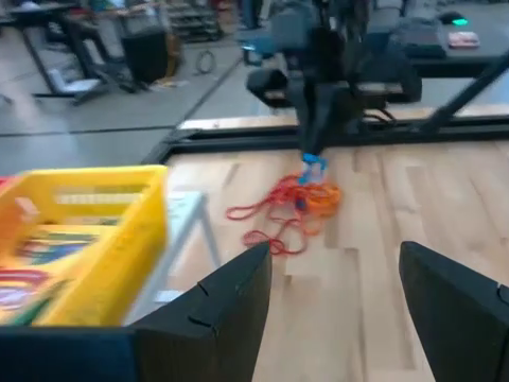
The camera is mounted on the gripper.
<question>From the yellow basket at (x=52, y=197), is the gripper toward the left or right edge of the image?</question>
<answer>Right.</answer>
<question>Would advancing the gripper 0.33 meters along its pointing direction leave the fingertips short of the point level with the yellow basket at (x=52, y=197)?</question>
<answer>No.</answer>
